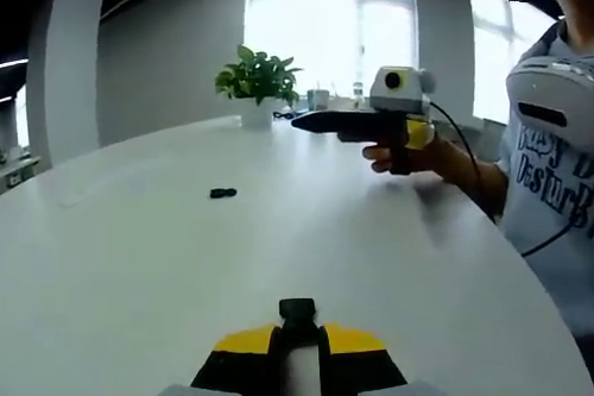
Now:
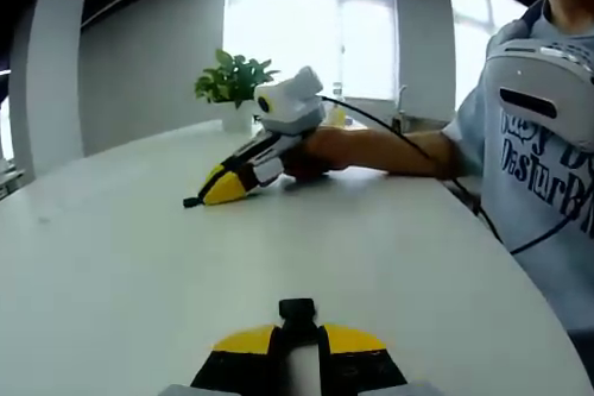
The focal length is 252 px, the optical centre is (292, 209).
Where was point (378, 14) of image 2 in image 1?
[398, 16]
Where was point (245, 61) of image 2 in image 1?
[267, 58]
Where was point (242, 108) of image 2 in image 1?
[263, 105]
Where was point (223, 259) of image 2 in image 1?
[243, 251]
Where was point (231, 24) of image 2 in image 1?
[252, 21]
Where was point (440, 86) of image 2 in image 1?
[458, 89]
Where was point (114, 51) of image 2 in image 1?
[134, 44]
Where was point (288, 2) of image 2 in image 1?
[308, 1]
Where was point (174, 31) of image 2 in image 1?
[194, 26]
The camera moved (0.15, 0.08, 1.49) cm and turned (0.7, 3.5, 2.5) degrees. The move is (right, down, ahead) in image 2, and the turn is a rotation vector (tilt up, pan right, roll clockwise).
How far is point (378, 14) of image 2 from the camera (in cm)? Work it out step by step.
In image 1: (398, 16)
Lens distortion: too large to triangulate
Depth by eye ≈ 176.7 cm
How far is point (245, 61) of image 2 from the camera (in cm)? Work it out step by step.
In image 1: (267, 58)
Lens distortion: too large to triangulate
Depth by eye ≈ 93.0 cm
